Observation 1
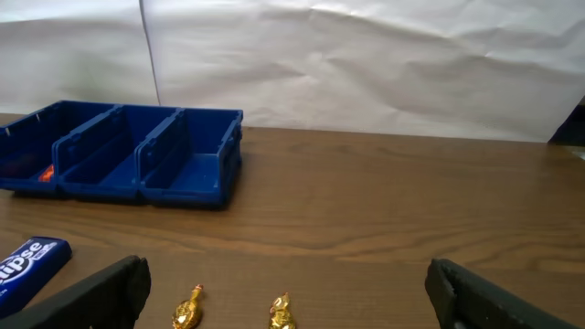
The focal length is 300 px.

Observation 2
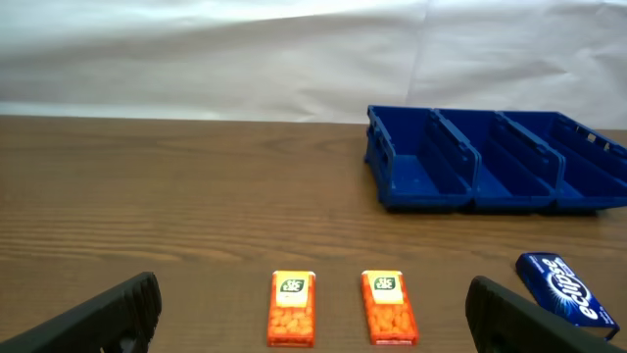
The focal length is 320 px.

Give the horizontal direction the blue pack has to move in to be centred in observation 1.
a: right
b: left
a

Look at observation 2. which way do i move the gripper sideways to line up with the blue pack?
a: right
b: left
a

